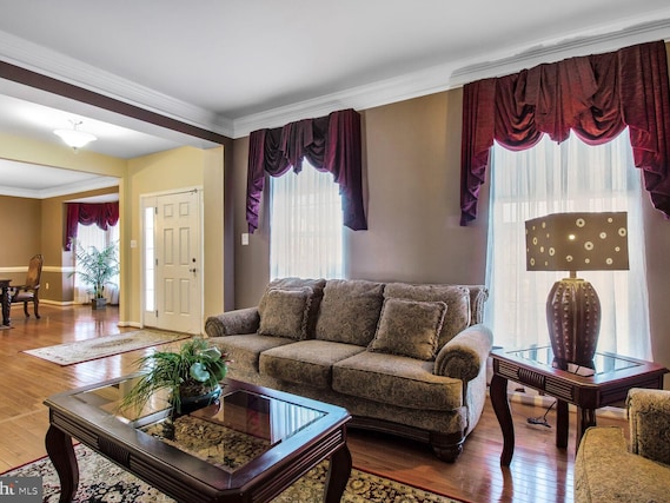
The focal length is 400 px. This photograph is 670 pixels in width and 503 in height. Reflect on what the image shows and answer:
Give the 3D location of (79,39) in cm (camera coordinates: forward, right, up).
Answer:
(284, -182, 151)

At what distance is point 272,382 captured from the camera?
2.81 meters

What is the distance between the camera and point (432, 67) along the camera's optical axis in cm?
327

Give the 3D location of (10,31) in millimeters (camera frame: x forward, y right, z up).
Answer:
(2730, -2221, 1506)

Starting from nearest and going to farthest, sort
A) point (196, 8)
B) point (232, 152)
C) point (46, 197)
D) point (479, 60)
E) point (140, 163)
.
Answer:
point (196, 8), point (479, 60), point (232, 152), point (140, 163), point (46, 197)

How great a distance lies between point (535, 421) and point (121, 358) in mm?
4024

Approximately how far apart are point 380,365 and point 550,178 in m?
1.85

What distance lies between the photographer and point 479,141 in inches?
119

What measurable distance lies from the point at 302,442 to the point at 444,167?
251 cm

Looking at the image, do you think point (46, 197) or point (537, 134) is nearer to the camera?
point (537, 134)

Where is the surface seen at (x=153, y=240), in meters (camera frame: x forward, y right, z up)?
(5.90, -2.69, 0.16)

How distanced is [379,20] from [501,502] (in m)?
2.84

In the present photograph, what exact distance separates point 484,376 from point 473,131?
1.81 m

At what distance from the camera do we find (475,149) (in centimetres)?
303

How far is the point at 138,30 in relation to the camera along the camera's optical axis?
273 centimetres

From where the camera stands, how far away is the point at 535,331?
291cm

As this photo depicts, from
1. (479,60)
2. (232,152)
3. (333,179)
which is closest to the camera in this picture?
(479,60)

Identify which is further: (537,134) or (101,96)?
(101,96)

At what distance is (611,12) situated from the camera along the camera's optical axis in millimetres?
2529

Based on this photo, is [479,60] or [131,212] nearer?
[479,60]

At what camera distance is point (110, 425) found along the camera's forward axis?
60.8 inches

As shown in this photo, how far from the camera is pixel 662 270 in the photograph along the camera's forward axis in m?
2.53

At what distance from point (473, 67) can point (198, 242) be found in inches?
153
